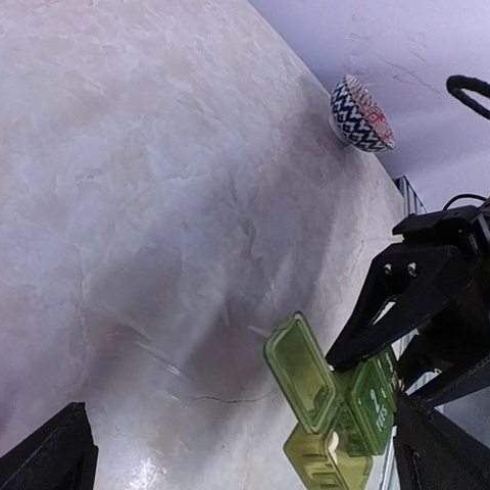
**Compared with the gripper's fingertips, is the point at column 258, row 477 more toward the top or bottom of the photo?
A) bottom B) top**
A

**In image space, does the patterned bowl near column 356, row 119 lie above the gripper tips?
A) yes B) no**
A

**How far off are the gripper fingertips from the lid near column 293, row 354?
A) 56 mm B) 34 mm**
B

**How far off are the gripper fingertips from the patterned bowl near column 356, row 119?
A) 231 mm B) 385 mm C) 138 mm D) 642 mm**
B

